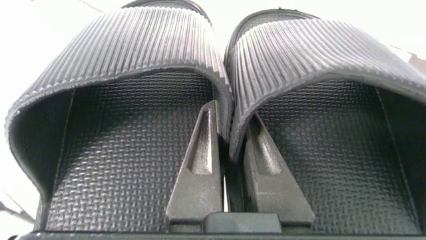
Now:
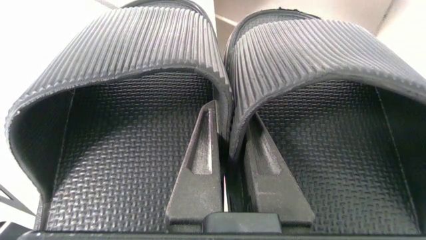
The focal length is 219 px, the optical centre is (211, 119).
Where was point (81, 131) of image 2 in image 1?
moved
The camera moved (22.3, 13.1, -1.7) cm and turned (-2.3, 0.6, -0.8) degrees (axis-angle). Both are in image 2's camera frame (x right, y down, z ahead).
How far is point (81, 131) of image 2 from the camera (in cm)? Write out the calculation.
In image 1: it moved, so can't triangulate
Depth by eye ≈ 13.3 cm
